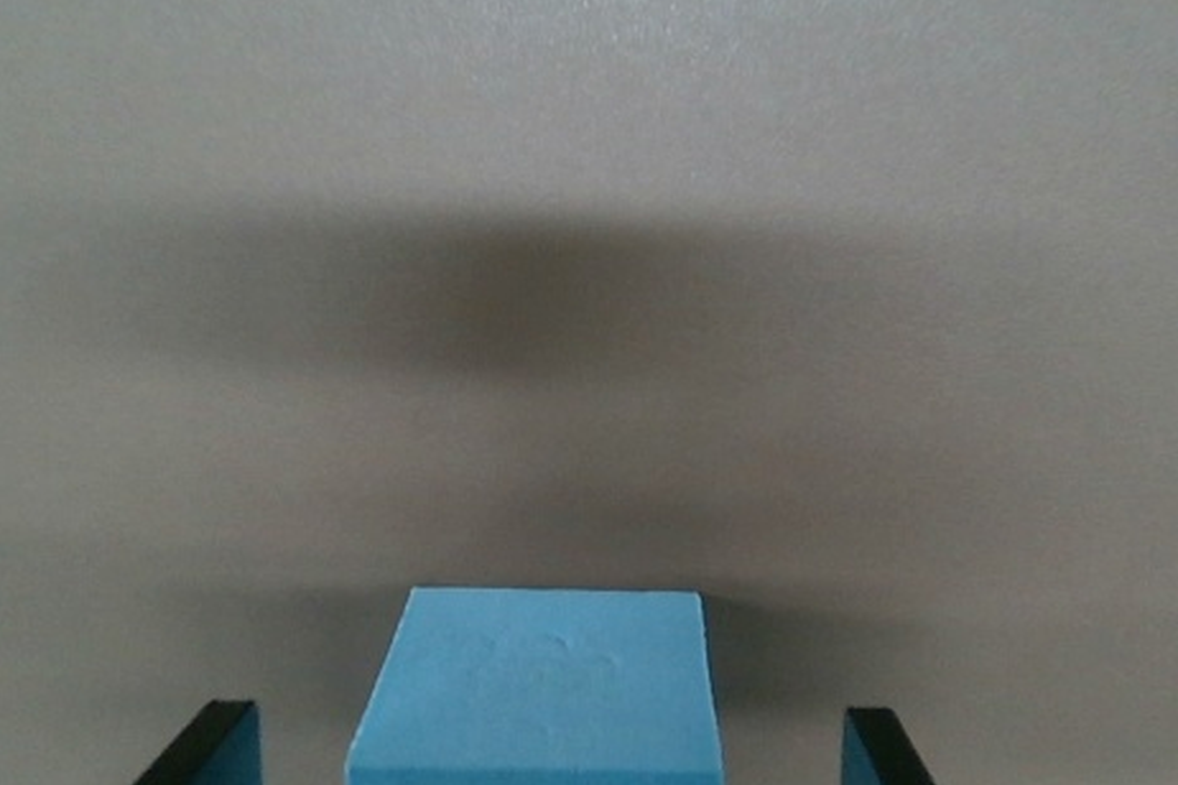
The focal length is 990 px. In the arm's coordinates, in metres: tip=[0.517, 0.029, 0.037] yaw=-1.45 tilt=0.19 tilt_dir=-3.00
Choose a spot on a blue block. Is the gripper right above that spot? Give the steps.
Blue block: pixel (534, 776)
Going straight down, the gripper lands at: (555, 725)
Error right in the picture ≈ -0.002 m
Error up in the picture ≈ 0.004 m
Picture right, in the arm's axes = (cos(yaw), sin(yaw)) = (cos(-1.45), sin(-1.45)) = (0.121, -0.993)
Picture up, in the arm's axes = (-sin(yaw), cos(yaw)) = (0.993, 0.121)
Move = error right · picture right + error up · picture up = -0.002 · (0.121, -0.993) + 0.004 · (0.993, 0.121) = (0.004, 0.002) m
Target = tip + move = (0.517, 0.029) + (0.004, 0.002) = (0.521, 0.031) m
Distance to move = √(0.004² + 0.002²) = 0.004 m
Lined up (within 0.02 m)? 0.004 < 0.02, so yes
